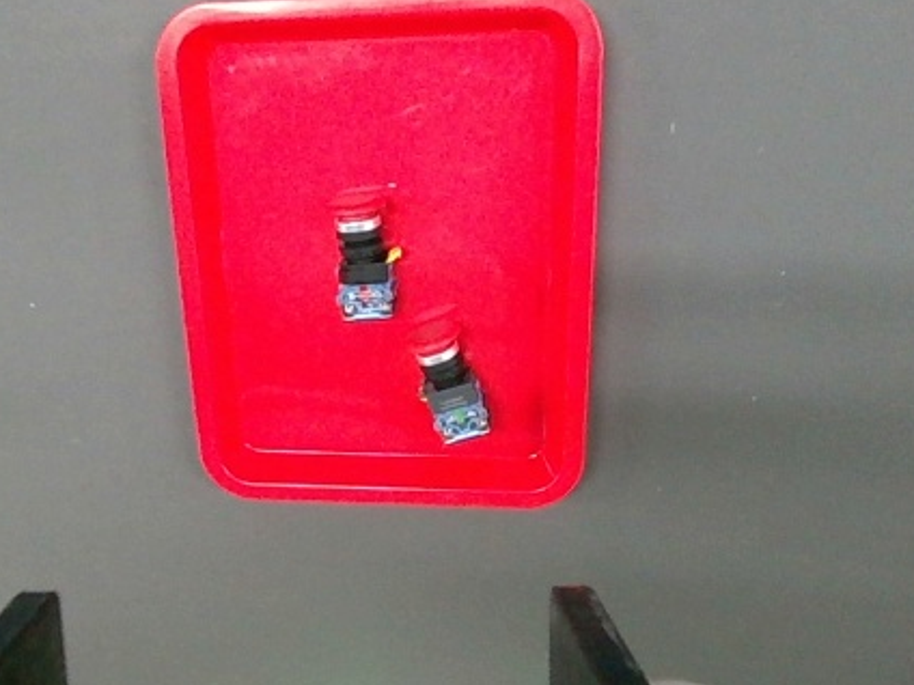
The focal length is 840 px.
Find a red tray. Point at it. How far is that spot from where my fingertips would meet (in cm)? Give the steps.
Where the fingertips would meet: pixel (309, 643), depth ≈ 16.4 cm
Red tray: pixel (453, 98), depth ≈ 51.8 cm
Ahead = object depth − fingertip depth = 51.8 − 16.4 = 35.4 cm
Right of the fingertips ≈ 6.7 cm
Down from the fingertips ≈ -20.5 cm
Total distance = √(ahead² + right² + down²) = √(35.4² + 6.7² + (-20.5)²) = 41.5 cm
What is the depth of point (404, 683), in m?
0.665
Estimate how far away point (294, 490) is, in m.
0.594
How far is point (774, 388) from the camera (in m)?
0.548
